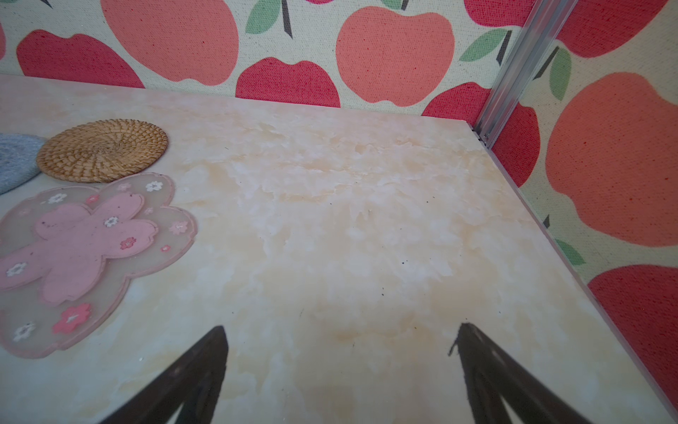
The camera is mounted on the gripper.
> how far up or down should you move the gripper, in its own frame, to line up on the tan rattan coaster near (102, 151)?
Move the gripper 2.2 cm up.
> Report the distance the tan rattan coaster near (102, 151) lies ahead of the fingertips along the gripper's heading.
19.1 cm or so.
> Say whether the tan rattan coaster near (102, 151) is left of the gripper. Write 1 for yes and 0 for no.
1
